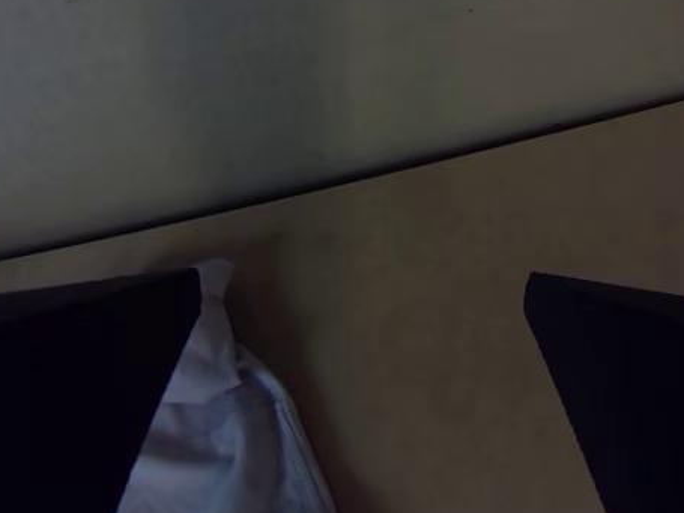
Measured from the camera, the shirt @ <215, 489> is 267 mm away.
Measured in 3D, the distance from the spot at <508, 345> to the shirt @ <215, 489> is 181 mm.
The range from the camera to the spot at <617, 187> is 283 mm.
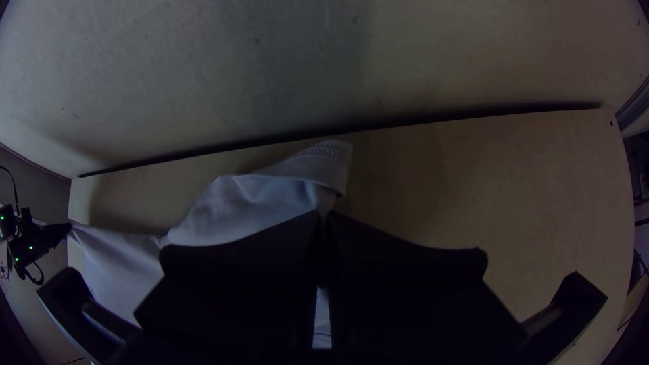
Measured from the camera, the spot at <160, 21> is 85 mm away.
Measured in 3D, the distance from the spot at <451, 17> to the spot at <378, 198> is 121 mm.
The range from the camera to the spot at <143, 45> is 97 mm.
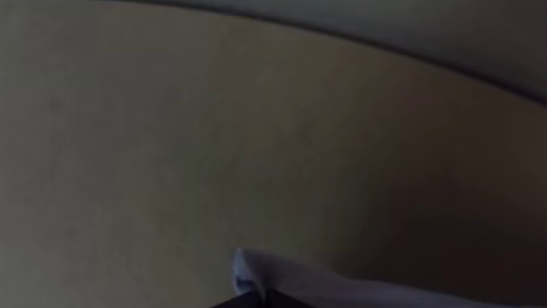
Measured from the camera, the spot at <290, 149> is 219 mm away.
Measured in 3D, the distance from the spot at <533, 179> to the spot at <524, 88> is 83 mm.
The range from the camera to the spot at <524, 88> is 283 mm.
